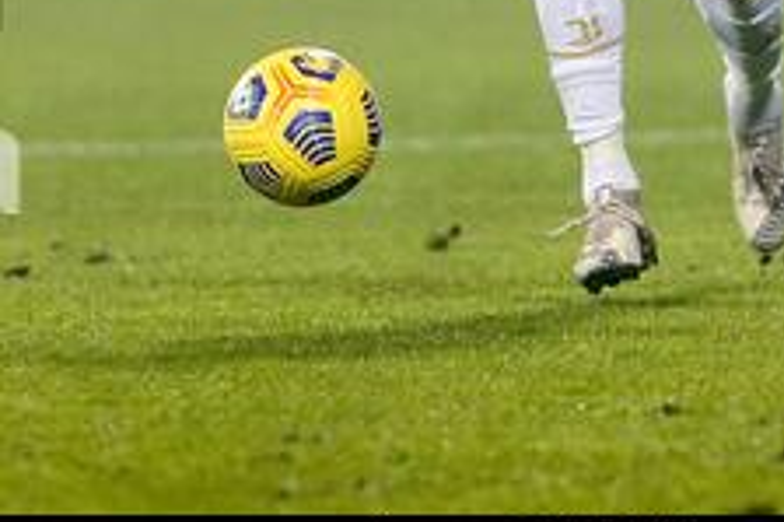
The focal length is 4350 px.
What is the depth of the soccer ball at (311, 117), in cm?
789.1
